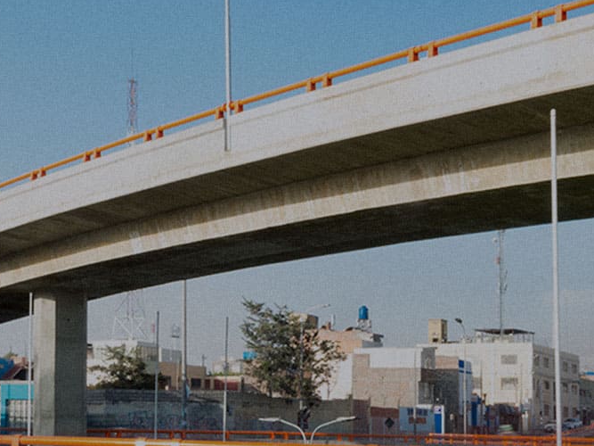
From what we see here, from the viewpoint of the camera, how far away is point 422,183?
30066mm

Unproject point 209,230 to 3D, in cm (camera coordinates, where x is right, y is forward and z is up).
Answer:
(-233, 3645, -20)

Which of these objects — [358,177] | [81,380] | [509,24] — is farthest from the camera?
[81,380]

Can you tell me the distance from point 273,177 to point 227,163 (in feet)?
4.83

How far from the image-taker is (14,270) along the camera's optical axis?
150ft

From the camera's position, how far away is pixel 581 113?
2584 centimetres

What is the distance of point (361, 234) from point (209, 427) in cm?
3911

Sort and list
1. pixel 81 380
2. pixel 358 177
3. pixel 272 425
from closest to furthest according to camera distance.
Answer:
1. pixel 358 177
2. pixel 81 380
3. pixel 272 425

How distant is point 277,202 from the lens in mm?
33995

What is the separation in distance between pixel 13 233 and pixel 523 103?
67.7ft

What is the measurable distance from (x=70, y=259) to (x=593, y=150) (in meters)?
20.5

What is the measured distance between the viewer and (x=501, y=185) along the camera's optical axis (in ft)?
93.4

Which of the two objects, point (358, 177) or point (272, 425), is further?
point (272, 425)

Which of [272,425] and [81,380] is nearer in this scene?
[81,380]

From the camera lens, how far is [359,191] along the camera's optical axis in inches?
1239

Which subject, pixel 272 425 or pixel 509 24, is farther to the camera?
pixel 272 425

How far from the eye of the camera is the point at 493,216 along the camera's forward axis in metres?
32.2

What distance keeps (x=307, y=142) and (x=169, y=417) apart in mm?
45588

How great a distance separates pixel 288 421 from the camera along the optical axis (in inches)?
3080

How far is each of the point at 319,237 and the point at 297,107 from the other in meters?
6.65

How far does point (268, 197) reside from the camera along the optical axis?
34256 millimetres

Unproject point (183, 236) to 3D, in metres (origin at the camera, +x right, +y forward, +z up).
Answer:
(-3.11, 37.61, -0.38)

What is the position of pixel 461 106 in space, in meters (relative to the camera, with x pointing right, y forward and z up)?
(3.21, 26.32, 2.27)
